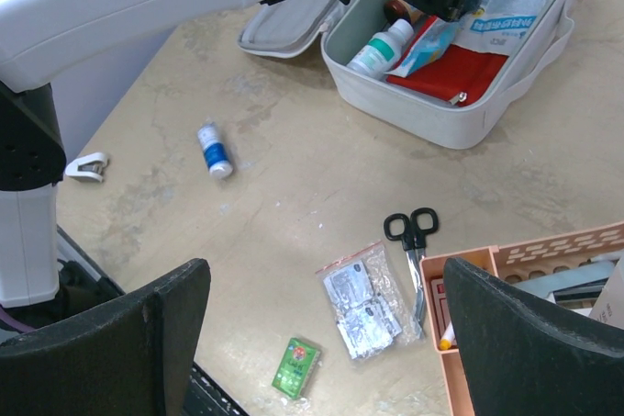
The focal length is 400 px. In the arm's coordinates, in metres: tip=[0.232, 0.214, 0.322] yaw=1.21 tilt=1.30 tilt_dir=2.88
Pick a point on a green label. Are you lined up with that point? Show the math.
Green label: pixel (375, 42)
Where the gripper would land if lowered vertically: (423, 343)
Error right in the image ≈ -0.022 m
Error up in the image ≈ 0.366 m
Image right, in the arm's axes = (cos(yaw), sin(yaw)) = (cos(1.21), sin(1.21)) = (0.353, 0.936)
Image up, in the arm's axes = (-sin(yaw), cos(yaw)) = (-0.936, 0.353)
Move = error right * image right + error up * image up = -0.022 * (0.353, 0.936) + 0.366 * (-0.936, 0.353) = (-0.350, 0.109) m
New position = tip + move = (0.232, 0.214) + (-0.350, 0.109) = (-0.118, 0.323) m
Length of the move = sqrt((-0.350)^2 + 0.109^2) = 0.367 m
Lined up (within 0.02 m)? 0.367 >= 0.02, so no
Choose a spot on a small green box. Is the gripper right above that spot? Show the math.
Small green box: pixel (299, 357)
Where the gripper would land if lowered vertically: (423, 343)
Error right in the image ≈ -0.135 m
Error up in the image ≈ -0.013 m
Image right, in the arm's axes = (cos(yaw), sin(yaw)) = (cos(1.21), sin(1.21)) = (0.353, 0.936)
Image up, in the arm's axes = (-sin(yaw), cos(yaw)) = (-0.936, 0.353)
Move = error right * image right + error up * image up = -0.135 * (0.353, 0.936) + (-0.013) * (-0.936, 0.353) = (-0.035, -0.131) m
New position = tip + move = (0.232, 0.214) + (-0.035, -0.131) = (0.197, 0.083) m
Length of the move = sqrt((-0.035)^2 + (-0.131)^2) = 0.136 m
Lined up (within 0.02 m)? 0.136 >= 0.02, so no
